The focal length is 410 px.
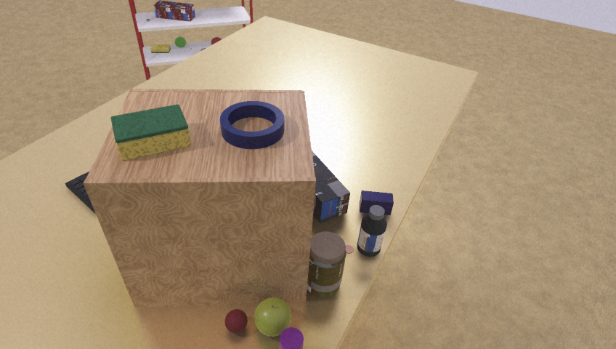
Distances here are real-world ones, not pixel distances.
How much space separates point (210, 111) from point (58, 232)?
469mm

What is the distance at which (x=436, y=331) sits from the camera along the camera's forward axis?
1605 mm

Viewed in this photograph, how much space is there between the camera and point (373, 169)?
109.9cm

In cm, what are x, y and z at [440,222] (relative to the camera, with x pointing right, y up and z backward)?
(65.5, -23.5, -204.6)

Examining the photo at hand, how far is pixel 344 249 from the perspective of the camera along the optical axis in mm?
741

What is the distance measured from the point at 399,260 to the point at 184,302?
127.1 cm

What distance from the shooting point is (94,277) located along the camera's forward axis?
31.80 inches

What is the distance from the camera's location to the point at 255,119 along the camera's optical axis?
2.289 ft

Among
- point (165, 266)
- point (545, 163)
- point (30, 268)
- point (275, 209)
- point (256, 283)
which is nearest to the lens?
point (275, 209)

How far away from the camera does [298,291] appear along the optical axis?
767 mm

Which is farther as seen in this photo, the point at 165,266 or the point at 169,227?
the point at 165,266

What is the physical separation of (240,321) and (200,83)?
2.996 ft

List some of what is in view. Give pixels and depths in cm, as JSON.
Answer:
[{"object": "bottle", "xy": [372, 232], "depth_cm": 82.9}, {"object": "jar", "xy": [326, 264], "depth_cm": 73.3}, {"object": "block", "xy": [375, 199], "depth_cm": 95.1}, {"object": "ball", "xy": [236, 321], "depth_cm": 71.4}]

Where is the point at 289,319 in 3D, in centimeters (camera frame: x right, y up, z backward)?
(-3.2, -25.1, -71.8)

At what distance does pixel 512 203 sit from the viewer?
2171 mm

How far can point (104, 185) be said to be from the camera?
56.7 cm

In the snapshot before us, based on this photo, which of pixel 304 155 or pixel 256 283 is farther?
pixel 256 283

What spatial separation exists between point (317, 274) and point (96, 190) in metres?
0.391
